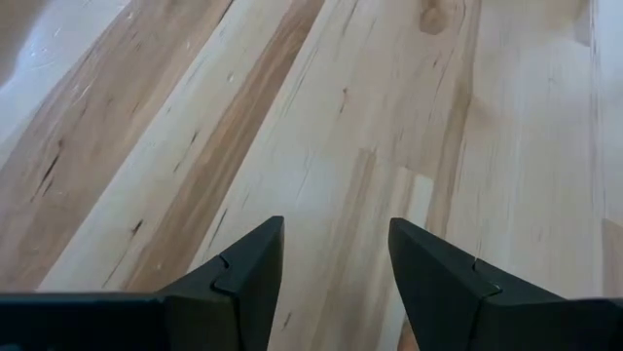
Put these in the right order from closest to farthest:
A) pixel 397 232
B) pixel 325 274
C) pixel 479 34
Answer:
pixel 397 232 → pixel 325 274 → pixel 479 34

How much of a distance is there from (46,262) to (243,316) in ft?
0.321

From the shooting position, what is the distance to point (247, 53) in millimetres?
162

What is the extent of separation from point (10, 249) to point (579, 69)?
12.48 inches

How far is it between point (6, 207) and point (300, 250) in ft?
0.367

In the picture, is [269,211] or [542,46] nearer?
[269,211]

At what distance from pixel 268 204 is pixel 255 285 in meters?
0.069

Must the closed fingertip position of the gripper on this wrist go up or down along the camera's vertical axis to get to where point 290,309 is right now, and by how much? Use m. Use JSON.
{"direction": "down", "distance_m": 0.032}

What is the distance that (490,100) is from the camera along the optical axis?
0.182 m

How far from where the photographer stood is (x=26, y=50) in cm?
13.9

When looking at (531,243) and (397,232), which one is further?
(531,243)

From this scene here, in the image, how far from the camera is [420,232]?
9.3 centimetres

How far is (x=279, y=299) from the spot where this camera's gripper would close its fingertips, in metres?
0.040

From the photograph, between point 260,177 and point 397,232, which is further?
point 260,177

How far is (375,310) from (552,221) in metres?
0.108

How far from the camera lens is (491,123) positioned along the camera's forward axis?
0.578 feet

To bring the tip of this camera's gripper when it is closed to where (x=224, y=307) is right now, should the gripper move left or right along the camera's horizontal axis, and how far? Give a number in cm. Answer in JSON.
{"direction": "left", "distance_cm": 2.5}

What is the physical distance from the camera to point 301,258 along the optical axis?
0.429ft

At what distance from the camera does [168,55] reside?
152 mm

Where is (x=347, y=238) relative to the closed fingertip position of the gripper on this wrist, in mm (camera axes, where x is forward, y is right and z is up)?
(28, 4, -7)

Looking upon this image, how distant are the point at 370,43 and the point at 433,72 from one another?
0.132 ft

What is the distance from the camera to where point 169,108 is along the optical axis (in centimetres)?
14.3

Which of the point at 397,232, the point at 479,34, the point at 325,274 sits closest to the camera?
the point at 397,232

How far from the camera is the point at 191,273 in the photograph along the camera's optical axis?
0.213 feet

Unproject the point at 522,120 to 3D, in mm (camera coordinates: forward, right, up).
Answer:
(181, 121, 34)

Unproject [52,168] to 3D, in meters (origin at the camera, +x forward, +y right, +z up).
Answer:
(0.124, -0.105, 0.004)

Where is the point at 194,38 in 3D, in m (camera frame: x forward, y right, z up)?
(0.159, -0.061, 0.071)
